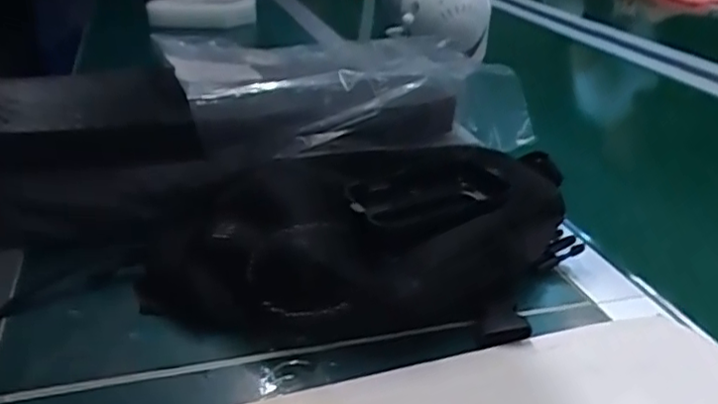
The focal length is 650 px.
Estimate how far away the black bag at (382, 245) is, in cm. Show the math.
Opposite edges: (159, 233), (560, 258)
Physical size ≈ 26.0 cm
Apparent size = √((560 - 159)² + (258 - 233)²) = 402 px
Depth = focal length × physical size / apparent size = 650 × 26.0 / 402 = 42.0 cm
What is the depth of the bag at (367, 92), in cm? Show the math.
Opposite edges: (186, 92), (525, 99)
Physical size ≈ 27.7 cm
Apparent size = √((525 - 186)² + (99 - 92)²) = 339 px
Depth = focal length × physical size / apparent size = 650 × 27.7 / 339 = 53.1 cm
